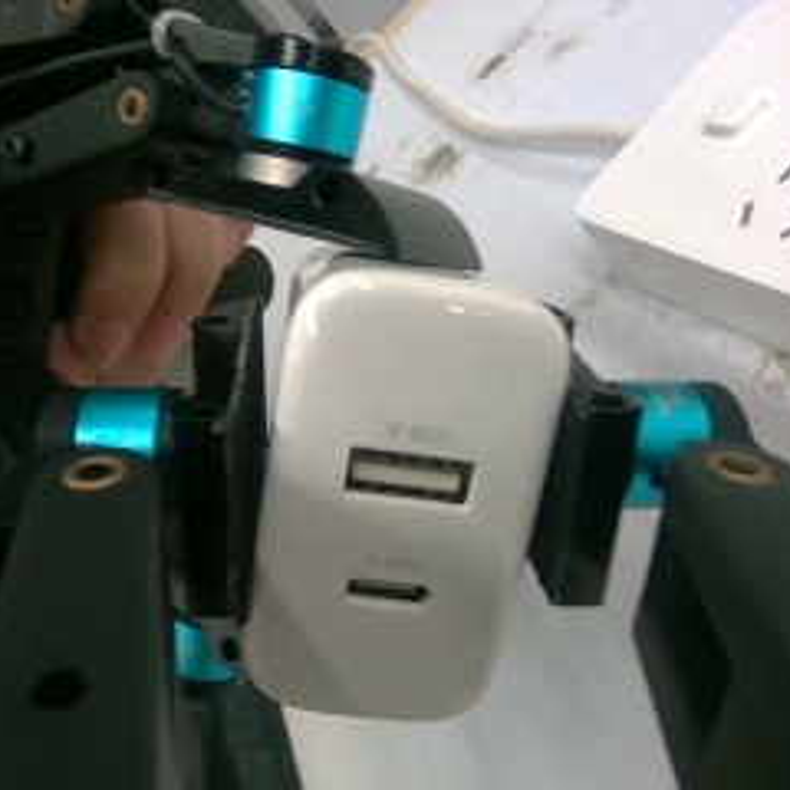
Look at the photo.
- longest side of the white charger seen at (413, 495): 2 inches
